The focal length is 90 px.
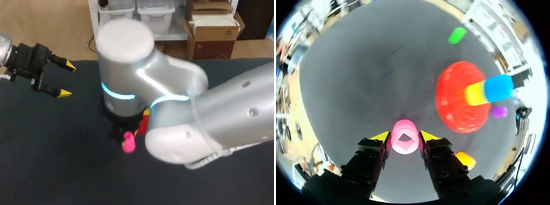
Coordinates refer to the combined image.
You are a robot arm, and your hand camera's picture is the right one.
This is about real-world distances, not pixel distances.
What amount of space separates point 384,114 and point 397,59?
4.52 inches

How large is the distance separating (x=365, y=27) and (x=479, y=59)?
1.218 feet

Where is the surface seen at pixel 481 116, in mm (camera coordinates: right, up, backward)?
(172, -38, -157)

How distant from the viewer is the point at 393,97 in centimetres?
16.8

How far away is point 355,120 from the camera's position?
157mm

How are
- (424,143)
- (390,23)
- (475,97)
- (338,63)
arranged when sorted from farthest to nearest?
(390,23) → (338,63) → (475,97) → (424,143)

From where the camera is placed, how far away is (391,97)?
16.8 cm

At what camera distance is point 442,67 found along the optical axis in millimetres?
184

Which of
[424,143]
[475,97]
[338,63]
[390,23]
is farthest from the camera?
[390,23]

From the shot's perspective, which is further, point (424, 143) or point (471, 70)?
point (471, 70)

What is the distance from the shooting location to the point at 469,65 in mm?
170

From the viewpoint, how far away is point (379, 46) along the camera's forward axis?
176 mm

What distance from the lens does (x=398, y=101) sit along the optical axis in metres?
0.168

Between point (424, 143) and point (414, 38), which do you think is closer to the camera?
point (424, 143)

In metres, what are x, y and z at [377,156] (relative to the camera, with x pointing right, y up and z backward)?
(-0.026, -0.048, -0.063)

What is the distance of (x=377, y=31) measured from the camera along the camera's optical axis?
0.180m

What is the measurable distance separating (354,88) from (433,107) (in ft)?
0.542

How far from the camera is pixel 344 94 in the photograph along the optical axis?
0.159 meters

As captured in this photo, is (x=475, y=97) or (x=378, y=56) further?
(x=378, y=56)

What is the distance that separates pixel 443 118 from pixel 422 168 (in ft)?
0.409

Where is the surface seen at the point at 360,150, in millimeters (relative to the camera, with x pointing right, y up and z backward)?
(-45, -48, -67)

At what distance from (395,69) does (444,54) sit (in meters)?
0.125

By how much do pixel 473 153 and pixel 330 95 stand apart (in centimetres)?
40.8
